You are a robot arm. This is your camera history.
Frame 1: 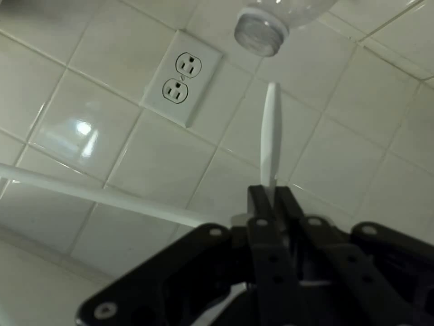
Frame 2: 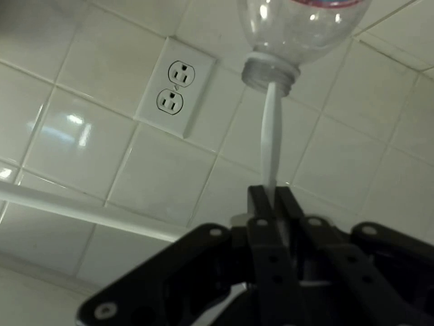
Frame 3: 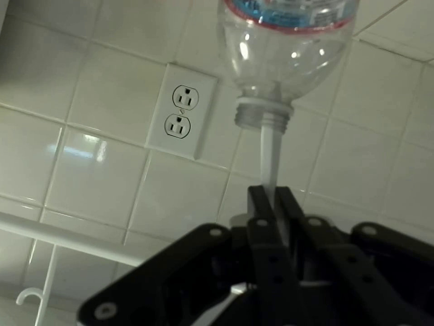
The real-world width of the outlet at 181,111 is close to three inches.
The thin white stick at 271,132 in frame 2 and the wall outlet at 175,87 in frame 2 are eleven inches apart.
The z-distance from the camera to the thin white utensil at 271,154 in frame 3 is six inches.
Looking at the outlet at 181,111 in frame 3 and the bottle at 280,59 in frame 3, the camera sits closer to the bottle.
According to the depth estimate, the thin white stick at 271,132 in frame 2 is seven inches from the camera.
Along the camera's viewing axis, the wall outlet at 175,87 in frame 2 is seventeen inches out.
